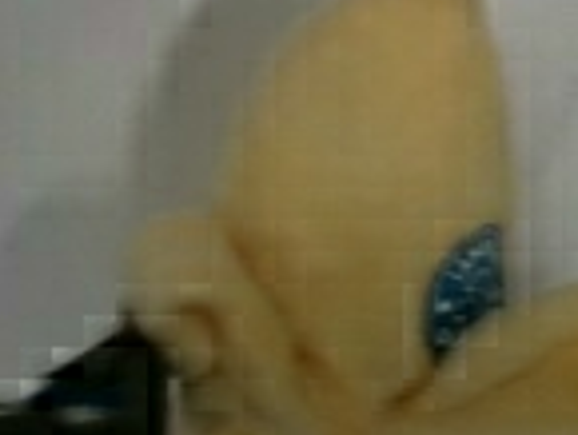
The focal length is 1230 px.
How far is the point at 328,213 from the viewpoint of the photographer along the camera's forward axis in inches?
6.12

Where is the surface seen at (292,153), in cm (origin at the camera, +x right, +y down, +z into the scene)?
(0.1, -0.8, 15.6)

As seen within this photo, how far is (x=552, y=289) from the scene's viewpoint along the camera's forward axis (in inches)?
6.63

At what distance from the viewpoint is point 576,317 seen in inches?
6.02

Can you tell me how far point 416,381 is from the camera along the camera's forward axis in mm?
159

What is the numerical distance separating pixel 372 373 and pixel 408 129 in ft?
0.10

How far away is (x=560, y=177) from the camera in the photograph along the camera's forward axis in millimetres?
168

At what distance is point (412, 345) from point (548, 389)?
0.02 meters

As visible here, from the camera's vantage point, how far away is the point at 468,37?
0.526 feet

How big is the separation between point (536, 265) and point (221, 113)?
47mm

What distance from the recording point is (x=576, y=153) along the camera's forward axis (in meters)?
0.17

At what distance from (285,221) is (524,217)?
34 mm

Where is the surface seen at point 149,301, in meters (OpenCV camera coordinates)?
(-0.018, 0.011, 0.155)

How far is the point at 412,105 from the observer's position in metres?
0.16

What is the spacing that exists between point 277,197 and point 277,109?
11 mm

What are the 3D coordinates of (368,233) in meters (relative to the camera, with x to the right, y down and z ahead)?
(0.010, 0.002, 0.156)

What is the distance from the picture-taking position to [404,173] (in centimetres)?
15.6

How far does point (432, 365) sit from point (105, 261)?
0.150 ft
